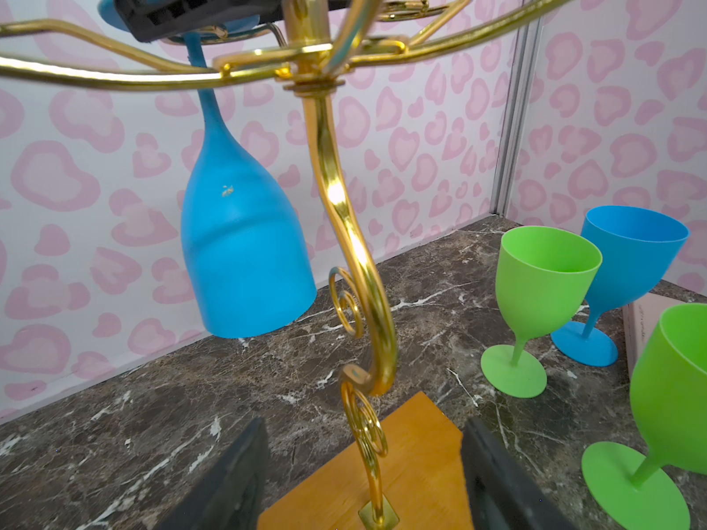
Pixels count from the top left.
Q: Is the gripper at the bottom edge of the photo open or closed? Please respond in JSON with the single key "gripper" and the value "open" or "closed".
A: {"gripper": "open"}
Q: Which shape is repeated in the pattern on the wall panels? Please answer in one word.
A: Hearts
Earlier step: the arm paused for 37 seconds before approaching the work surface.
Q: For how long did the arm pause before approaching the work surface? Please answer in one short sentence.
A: The arm paused for 37 seconds.
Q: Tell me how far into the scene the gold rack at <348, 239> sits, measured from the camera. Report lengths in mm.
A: 89
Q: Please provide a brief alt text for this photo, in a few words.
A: Gold rack with blue and green goblets
